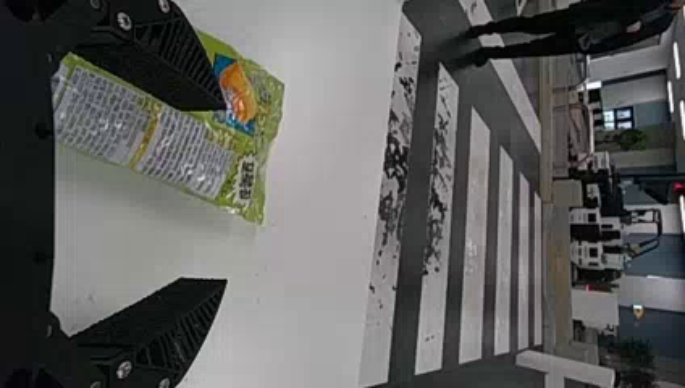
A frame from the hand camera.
Q1. Where along the depth axis is point (645,371), counting from the camera? In feet, please.
A1. The camera is 32.8 feet from point (645,371).

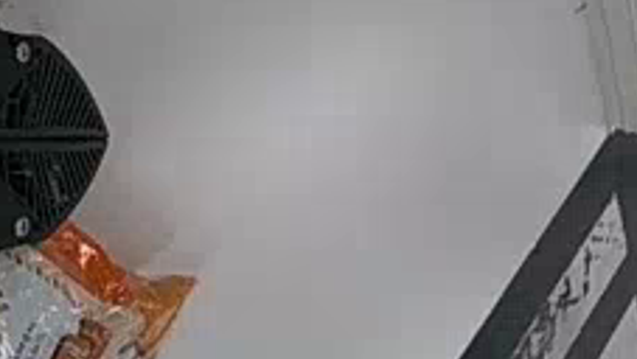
Q2. Where along the depth axis is point (601,51), counting from the camera? In feet, please.
A2. The camera is 1.6 feet from point (601,51).

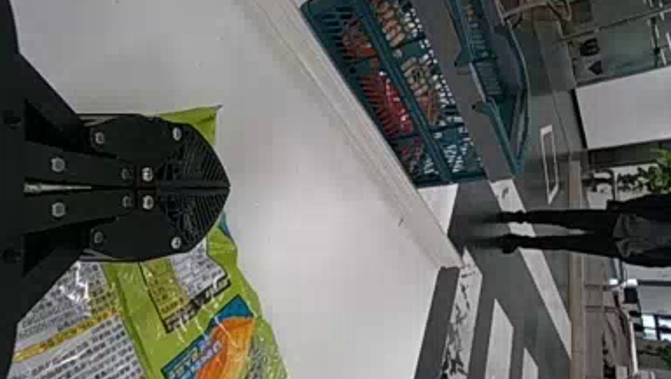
Q3. Where along the depth axis is point (280,318), counting from the camera? In feet, please.
A3. The camera is 1.2 feet from point (280,318).

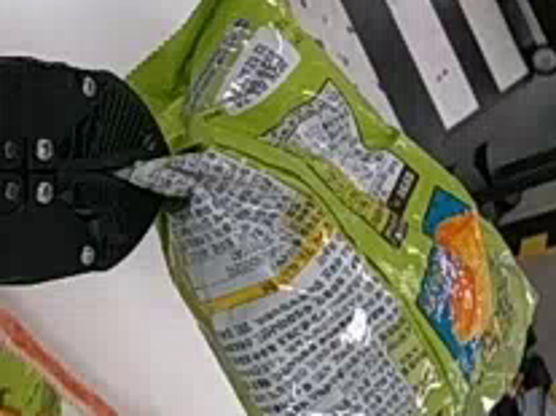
Q4. Where along the depth axis is point (543,315), counting from the camera? In feet, please.
A4. The camera is 7.2 feet from point (543,315).

